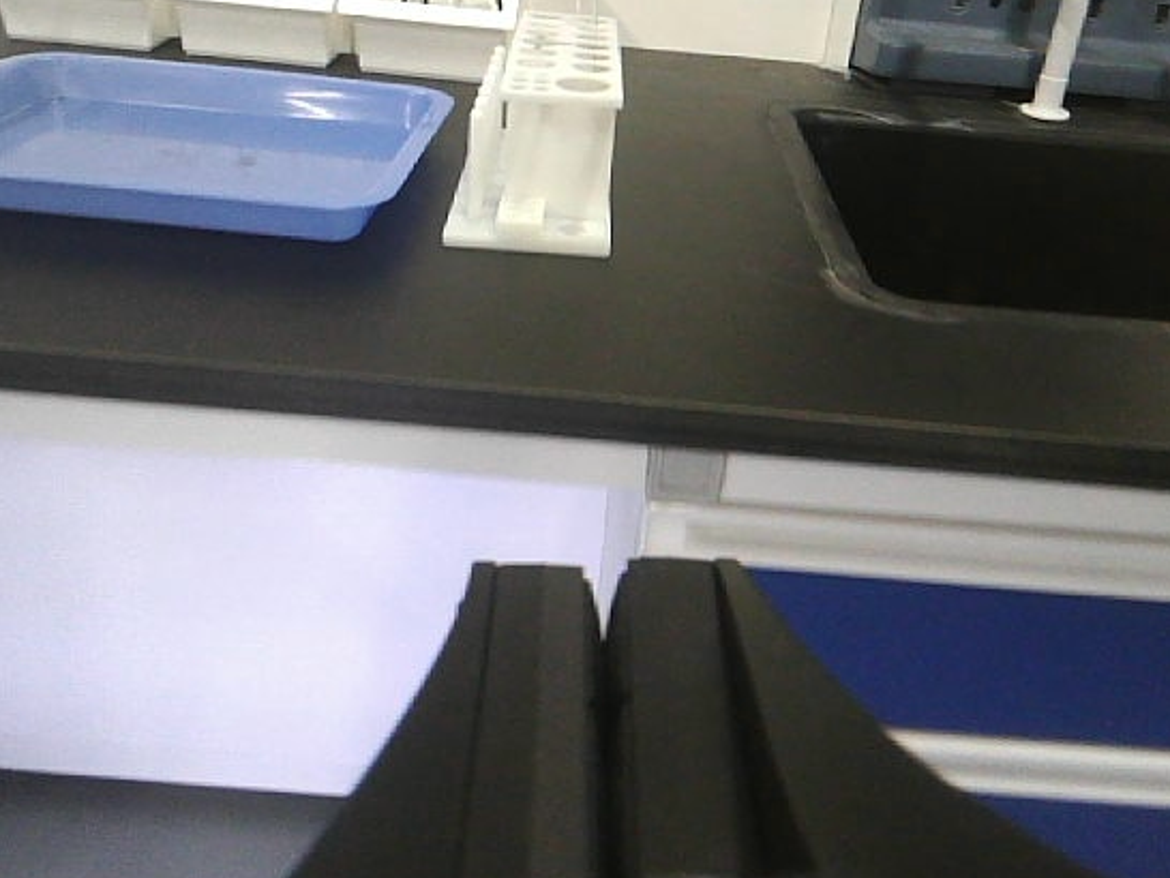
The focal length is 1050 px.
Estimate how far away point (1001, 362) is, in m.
0.55
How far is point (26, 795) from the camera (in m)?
1.14
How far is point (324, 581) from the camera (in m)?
1.03
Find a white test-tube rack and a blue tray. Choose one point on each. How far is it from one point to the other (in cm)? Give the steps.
White test-tube rack: pixel (549, 99), depth ≈ 58.8 cm
Blue tray: pixel (268, 153), depth ≈ 73.3 cm
Offset across the image ≈ 20.0 cm
Depth offset = 73.3 − 58.8 = 14.5 cm
Straight-line distance = √(offset across the image² + depth offset²) = √(20.0² + 14.5²) = 24.7 cm
